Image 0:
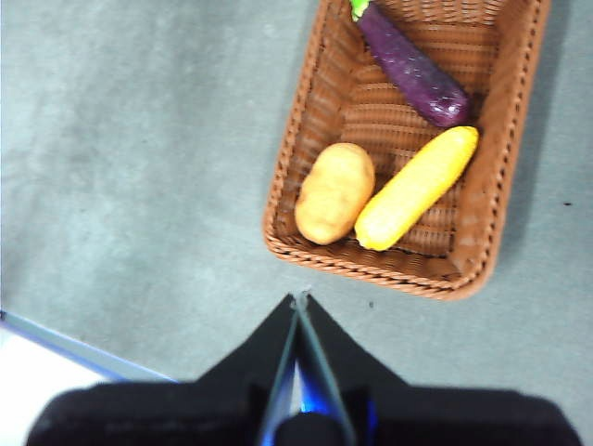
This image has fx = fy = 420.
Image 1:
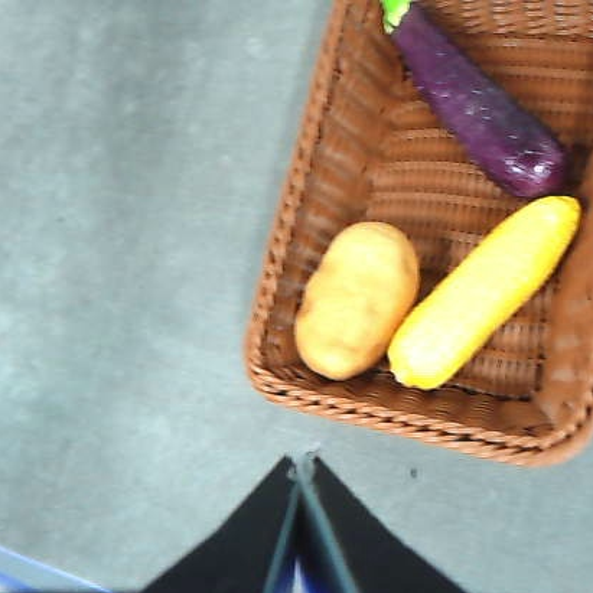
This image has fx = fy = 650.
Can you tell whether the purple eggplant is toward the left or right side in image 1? right
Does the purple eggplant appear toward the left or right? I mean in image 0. right
